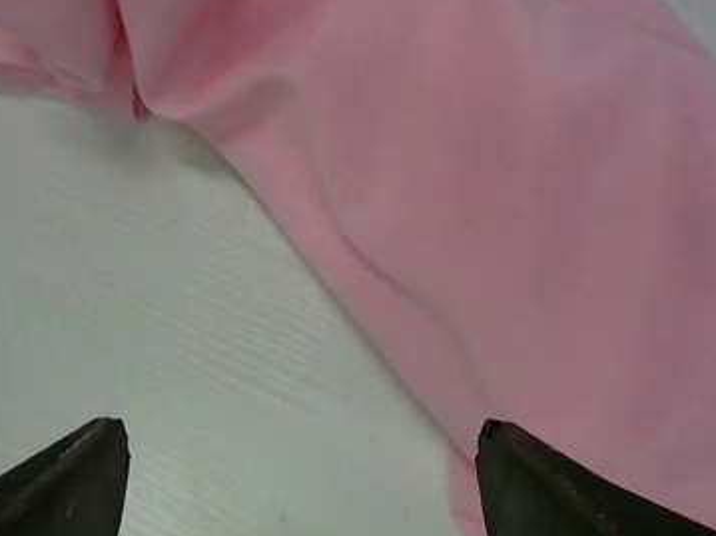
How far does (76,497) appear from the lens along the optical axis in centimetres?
11.2

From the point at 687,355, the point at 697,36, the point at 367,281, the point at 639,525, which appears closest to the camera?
the point at 639,525

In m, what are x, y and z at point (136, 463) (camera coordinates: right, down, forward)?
(-0.072, 0.064, 0.249)

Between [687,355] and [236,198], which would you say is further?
[236,198]

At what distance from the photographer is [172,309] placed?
250mm

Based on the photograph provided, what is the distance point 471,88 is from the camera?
20.4cm

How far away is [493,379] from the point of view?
0.676 feet

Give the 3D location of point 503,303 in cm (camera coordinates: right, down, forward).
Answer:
(3.7, 0.9, 20.3)

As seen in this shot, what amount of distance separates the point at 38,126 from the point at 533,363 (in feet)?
0.569

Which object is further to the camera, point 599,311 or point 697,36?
point 697,36

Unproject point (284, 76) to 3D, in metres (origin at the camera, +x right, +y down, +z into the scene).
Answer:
(-0.020, -0.050, 0.209)

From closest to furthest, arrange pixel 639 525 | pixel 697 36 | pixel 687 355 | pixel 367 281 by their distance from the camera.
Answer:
pixel 639 525, pixel 687 355, pixel 367 281, pixel 697 36

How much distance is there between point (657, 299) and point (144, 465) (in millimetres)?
162

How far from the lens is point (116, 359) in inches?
9.86

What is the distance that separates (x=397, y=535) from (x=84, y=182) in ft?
0.498

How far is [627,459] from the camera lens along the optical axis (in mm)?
197

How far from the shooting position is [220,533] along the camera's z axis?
0.247 meters

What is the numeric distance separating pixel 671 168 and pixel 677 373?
0.168 feet

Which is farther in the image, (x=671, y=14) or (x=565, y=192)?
(x=671, y=14)

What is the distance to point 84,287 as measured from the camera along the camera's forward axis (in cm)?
25.2

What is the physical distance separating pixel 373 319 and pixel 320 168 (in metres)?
0.045

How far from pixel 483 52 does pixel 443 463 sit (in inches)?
4.78

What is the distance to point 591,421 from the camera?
19.9 centimetres
